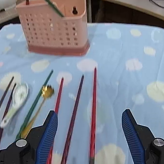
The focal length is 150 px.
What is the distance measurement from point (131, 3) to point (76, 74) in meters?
0.541

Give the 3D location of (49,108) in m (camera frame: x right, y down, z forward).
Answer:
(-0.061, 0.050, 0.276)

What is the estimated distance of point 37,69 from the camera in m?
0.362

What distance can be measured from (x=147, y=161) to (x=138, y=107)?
0.201m

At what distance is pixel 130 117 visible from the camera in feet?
0.331

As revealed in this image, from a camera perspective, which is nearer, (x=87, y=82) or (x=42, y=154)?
(x=42, y=154)

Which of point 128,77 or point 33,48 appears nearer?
point 128,77

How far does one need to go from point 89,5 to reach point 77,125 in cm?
81.7

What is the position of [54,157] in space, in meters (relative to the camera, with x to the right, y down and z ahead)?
(-0.044, 0.117, 0.208)

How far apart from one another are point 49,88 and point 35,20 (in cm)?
18.4

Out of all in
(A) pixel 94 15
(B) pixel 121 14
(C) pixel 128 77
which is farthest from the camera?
(A) pixel 94 15

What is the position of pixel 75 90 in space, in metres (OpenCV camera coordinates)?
(-0.012, 0.017, 0.303)

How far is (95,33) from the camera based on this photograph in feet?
1.443

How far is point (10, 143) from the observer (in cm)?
22.7

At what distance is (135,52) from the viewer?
0.374m

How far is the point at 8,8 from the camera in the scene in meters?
0.658

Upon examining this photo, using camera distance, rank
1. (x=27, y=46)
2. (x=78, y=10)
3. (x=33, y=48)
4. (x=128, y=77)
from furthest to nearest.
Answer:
1. (x=27, y=46)
2. (x=33, y=48)
3. (x=78, y=10)
4. (x=128, y=77)

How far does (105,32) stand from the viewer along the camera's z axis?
1.431ft

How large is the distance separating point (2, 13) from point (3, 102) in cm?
55.5

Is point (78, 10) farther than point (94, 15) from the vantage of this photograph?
No

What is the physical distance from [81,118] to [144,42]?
0.295 m

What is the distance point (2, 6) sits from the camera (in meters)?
0.623

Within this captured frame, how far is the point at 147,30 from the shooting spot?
1.417 ft
